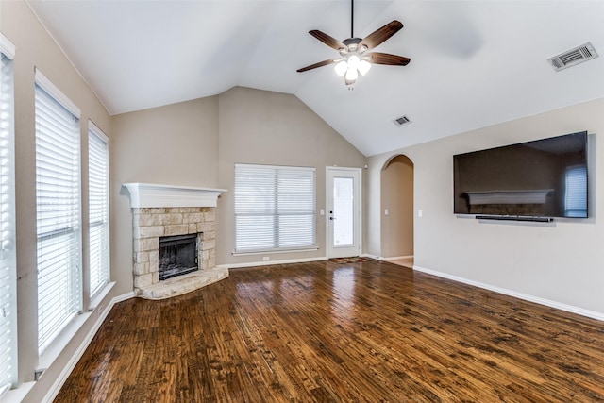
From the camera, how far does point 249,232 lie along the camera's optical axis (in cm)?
611

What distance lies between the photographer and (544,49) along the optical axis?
3.16 metres

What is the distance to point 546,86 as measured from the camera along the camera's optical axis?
3.50 meters

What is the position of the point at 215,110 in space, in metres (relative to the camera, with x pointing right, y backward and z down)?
(-1.66, -5.67, -1.75)

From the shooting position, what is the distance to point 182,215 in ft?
15.9

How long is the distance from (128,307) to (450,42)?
5.19m

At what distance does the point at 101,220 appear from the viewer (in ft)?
12.0

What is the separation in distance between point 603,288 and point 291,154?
5201 mm

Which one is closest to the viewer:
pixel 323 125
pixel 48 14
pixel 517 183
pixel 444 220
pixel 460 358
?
pixel 48 14

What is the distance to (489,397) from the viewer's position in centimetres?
201

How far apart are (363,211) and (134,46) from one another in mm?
5690

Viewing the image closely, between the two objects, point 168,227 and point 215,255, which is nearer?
point 168,227

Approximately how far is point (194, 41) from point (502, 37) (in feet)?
11.0

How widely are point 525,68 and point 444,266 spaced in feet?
10.7

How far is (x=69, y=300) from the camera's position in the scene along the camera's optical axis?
2557mm

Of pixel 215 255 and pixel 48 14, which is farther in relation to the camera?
pixel 215 255

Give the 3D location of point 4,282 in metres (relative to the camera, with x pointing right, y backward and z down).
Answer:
(-1.56, -1.54, 0.43)

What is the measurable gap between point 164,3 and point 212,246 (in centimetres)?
402

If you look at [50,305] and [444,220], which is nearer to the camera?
[50,305]

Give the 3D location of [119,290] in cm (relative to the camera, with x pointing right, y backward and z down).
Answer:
(-249, -401, 121)

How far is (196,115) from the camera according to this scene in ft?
17.4

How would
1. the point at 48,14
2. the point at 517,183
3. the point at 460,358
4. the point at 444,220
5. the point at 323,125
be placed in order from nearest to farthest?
the point at 48,14
the point at 460,358
the point at 517,183
the point at 444,220
the point at 323,125

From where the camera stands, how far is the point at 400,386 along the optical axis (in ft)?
7.02
